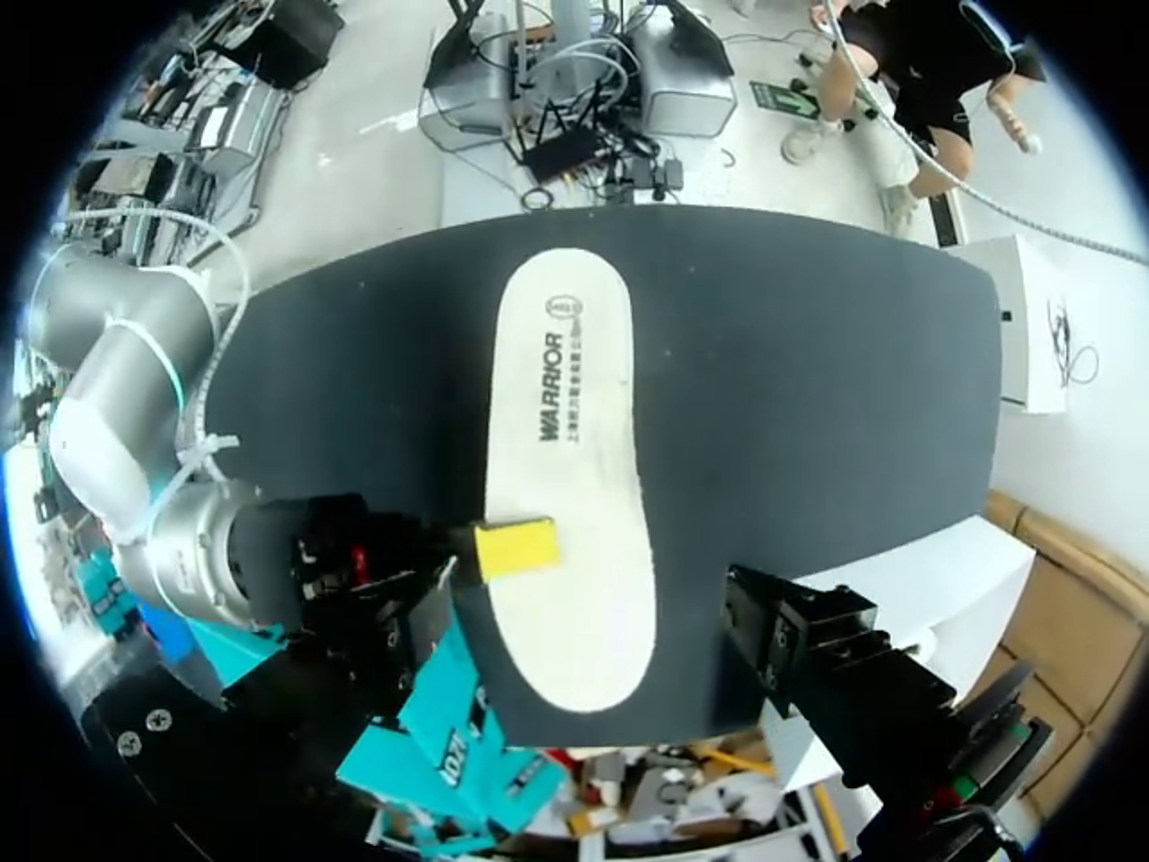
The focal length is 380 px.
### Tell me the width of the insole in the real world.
Maybe 7.4 cm.

